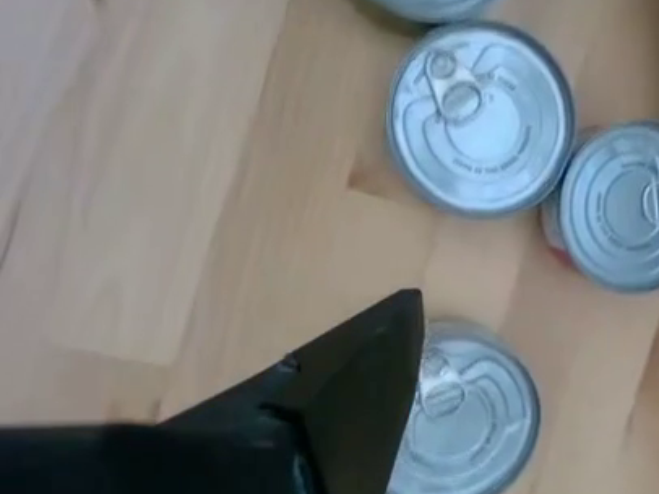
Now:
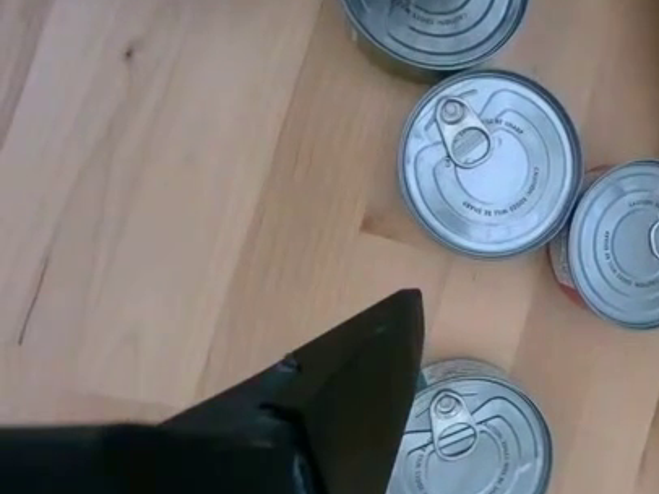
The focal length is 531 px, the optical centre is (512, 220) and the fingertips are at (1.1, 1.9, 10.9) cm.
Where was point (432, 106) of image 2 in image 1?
[422, 59]
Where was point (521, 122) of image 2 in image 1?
[514, 78]
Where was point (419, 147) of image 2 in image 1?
[408, 101]
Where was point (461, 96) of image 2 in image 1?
[452, 50]
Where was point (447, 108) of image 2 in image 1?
[437, 61]
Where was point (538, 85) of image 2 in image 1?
[532, 40]
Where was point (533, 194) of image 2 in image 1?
[524, 152]
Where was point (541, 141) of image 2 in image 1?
[534, 98]
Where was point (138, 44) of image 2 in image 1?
out of view
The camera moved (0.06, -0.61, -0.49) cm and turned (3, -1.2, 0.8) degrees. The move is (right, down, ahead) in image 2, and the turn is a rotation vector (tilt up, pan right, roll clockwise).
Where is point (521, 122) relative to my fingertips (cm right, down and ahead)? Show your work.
Same point in image 1: (514, 78)
Lens distortion: small
With the camera's turn undone = (514, 78) rotated by (-3, 1.2, -0.8) degrees = (523, 107)
Disparity in y = 107 - 122 = -15 px
Pixels from centre = 107 - 220 = -113 px
Depth = (focal length * move down - pixels from centre * move ahead) / disparity = (531 * (-0.61) - (-113) * (-0.49)) / (-15) = (-323.91 - 55.37) / (-15) = -379.28 / (-15) = 25.3 cm
Right of the camera = (x - centre x) * depth / focal length = (521 - 512) * 25.3 / 531 = 0.4 cm
Down from the camera = (y - centre y) * depth / focal length = (122 - 220) * 25.3 / 531 = -4.7 cm
Offset = (right, down, depth) - fingertips = (0.4, -4.7, 25.3) - (1.1, 1.9, 10.9) = (-0.7, -6.6, 14.4) cm
Would closing now pinch that exact spot? no
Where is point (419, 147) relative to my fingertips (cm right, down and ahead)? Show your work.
Same point in image 1: (408, 101)
Lens distortion: small
With the camera's turn undone = (408, 101) rotated by (-3, 1.2, -0.8) degrees = (419, 132)
Disparity in y = 132 - 147 = -15 px
Pixels from centre = 132 - 220 = -88 px
Depth = (focal length * move down - pixels from centre * move ahead) / disparity = (531 * (-0.61) - (-88) * (-0.49)) / (-15) = (-323.91 - 43.12) / (-15) = -367.03 / (-15) = 24.5 cm
Right of the camera = (x - centre x) * depth / focal length = (419 - 512) * 24.5 / 531 = -4.3 cm
Down from the camera = (y - centre y) * depth / focal length = (147 - 220) * 24.5 / 531 = -3.4 cm
Offset = (right, down, depth) - fingertips = (-4.3, -3.4, 24.5) - (1.1, 1.9, 10.9) = (-5.4, -5.3, 13.6) cm
Would closing now pinch that exact spot? no
